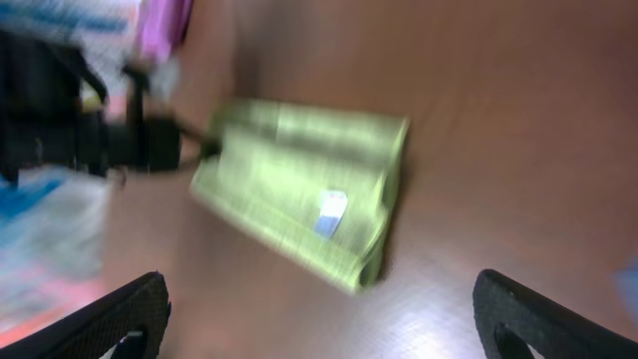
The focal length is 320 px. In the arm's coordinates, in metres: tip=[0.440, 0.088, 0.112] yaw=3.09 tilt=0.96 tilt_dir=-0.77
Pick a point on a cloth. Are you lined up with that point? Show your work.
Cloth: at (306, 155)
Where the gripper would land if lowered vertically: (476, 264)
Offset right in the picture ≈ -0.140 m
Offset up in the picture ≈ 0.081 m
Picture right, in the arm's axes = (cos(yaw), sin(yaw)) = (cos(3.09), sin(3.09)) = (-0.999, 0.052)
Picture up, in the arm's axes = (-sin(yaw), cos(yaw)) = (-0.052, -0.999)
Move = offset right * picture right + offset up * picture up = -0.140 * (-0.999, 0.052) + 0.081 * (-0.052, -0.999) = (0.136, -0.088) m
Goal = tip + move = (0.440, 0.088) + (0.136, -0.088) = (0.576, 0.000) m
Length of the move = sqrt(0.136^2 + (-0.088)^2) = 0.162 m
Lined up (within 0.02 m)? 0.162 >= 0.02, so no
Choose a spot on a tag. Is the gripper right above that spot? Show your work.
Tag: at (335, 199)
Where the gripper would land if lowered vertically: (476, 264)
Offset right in the picture ≈ -0.105 m
Offset up in the picture ≈ 0.040 m
Picture right, in the arm's axes = (cos(yaw), sin(yaw)) = (cos(3.09), sin(3.09)) = (-0.999, 0.052)
Picture up, in the arm's axes = (-sin(yaw), cos(yaw)) = (-0.052, -0.999)
Move = offset right * picture right + offset up * picture up = -0.105 * (-0.999, 0.052) + 0.040 * (-0.052, -0.999) = (0.103, -0.045) m
Goal = tip + move = (0.440, 0.088) + (0.103, -0.045) = (0.543, 0.043) m
Length of the move = sqrt(0.103^2 + (-0.045)^2) = 0.112 m
Lined up (within 0.02 m)? 0.112 >= 0.02, so no
